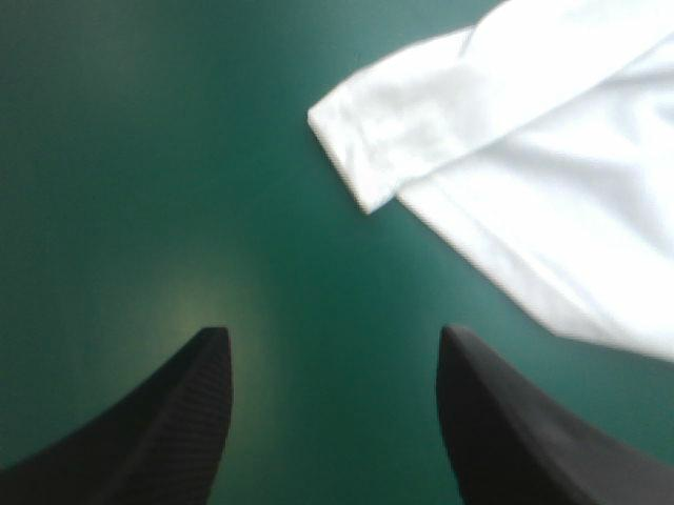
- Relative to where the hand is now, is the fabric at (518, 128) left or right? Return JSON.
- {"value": "right"}
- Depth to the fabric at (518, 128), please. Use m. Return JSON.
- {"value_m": 0.260}
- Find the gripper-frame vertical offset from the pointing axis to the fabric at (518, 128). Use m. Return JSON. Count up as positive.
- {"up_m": 0.025}
